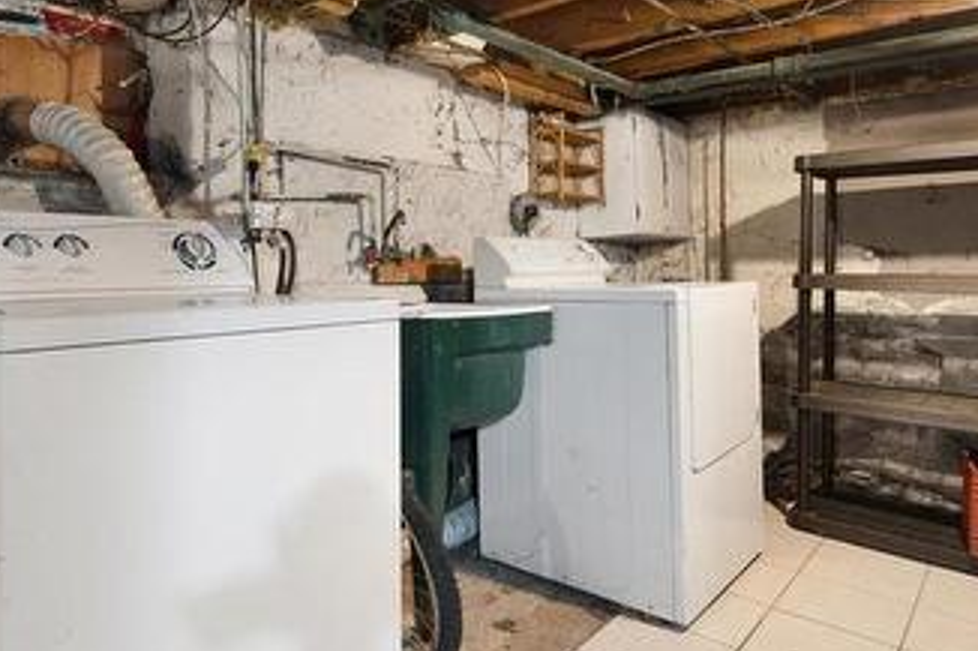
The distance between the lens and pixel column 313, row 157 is 6.2 feet.
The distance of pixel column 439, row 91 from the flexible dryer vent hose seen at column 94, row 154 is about 3.8 feet.
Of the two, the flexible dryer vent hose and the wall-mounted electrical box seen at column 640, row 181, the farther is the wall-mounted electrical box.
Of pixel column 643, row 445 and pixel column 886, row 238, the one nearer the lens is pixel column 643, row 445.
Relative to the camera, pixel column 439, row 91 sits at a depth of 7.5 feet.
